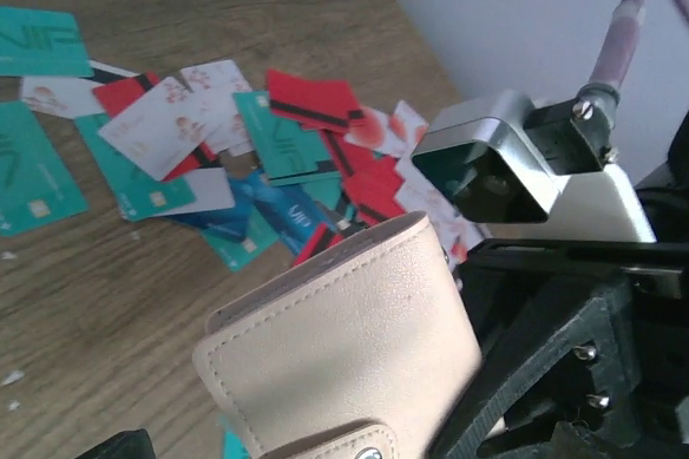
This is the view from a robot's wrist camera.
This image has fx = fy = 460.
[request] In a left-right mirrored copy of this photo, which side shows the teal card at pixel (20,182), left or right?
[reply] Right.
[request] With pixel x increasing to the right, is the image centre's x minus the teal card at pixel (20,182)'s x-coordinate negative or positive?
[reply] Positive.
